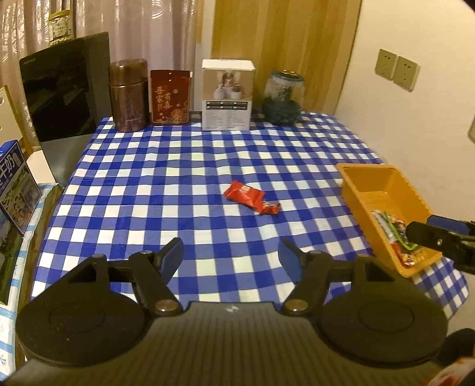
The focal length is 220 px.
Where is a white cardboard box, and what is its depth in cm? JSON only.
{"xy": [228, 79], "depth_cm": 51.0}
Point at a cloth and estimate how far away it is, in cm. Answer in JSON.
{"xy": [137, 191], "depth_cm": 40.8}
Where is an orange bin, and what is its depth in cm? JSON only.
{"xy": [370, 188], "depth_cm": 46.2}
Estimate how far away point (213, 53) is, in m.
0.574
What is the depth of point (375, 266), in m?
0.076
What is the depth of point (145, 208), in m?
0.378
